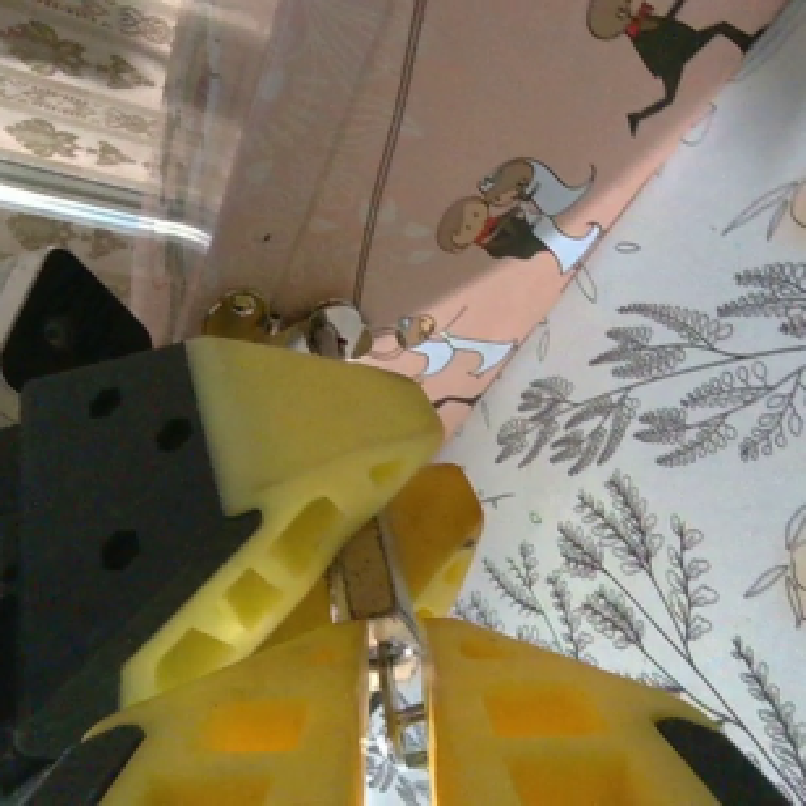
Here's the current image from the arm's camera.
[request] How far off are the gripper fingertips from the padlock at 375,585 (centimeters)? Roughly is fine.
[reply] About 1 cm straight-line.
